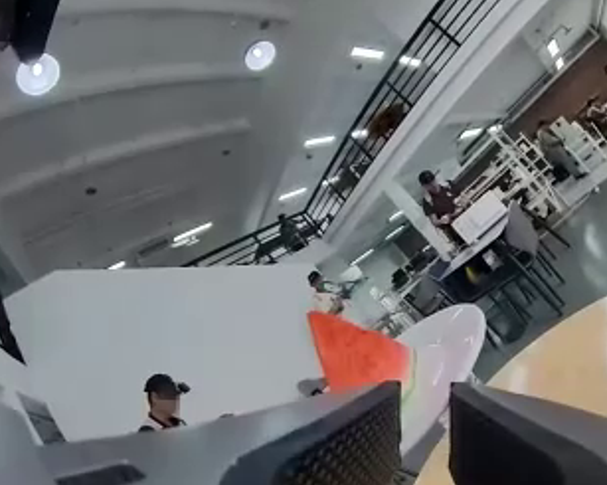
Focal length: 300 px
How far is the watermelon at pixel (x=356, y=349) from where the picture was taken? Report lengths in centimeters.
Estimated at 15.6 centimeters.
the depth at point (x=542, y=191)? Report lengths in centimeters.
Around 309.6 centimeters.
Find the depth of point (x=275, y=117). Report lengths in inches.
Its depth is about 222.1 inches.
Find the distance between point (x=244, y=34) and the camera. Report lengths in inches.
About 177.1 inches.
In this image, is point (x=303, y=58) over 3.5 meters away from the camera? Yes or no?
Yes.
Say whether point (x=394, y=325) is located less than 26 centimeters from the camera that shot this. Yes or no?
No.
